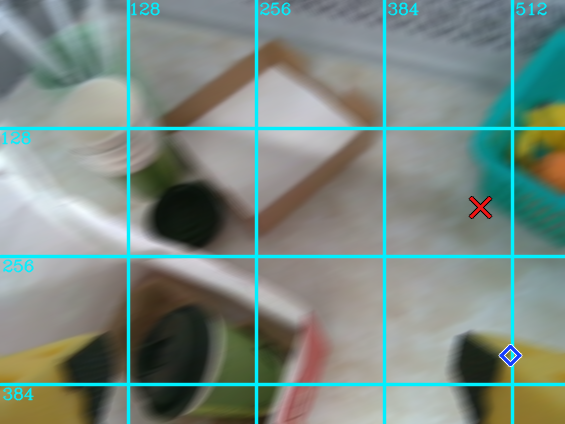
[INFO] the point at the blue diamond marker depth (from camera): 0.074 m
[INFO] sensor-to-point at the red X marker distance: 0.429 m
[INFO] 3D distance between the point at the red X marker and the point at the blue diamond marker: 0.405 m
